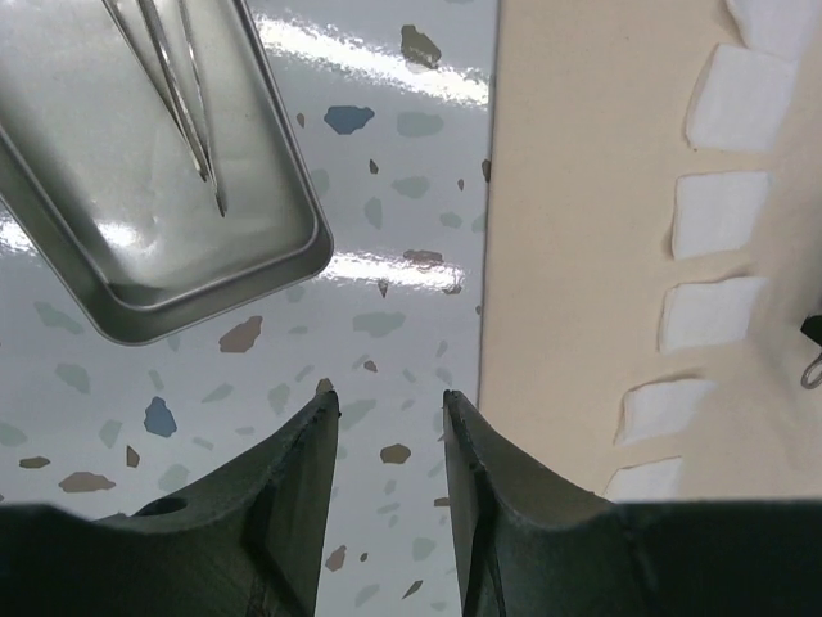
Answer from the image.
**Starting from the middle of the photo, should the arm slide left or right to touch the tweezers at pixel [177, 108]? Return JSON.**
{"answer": "left"}

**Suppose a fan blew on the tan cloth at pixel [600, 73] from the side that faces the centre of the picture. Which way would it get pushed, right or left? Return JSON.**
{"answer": "right"}

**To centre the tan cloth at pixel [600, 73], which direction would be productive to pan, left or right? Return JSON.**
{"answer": "right"}

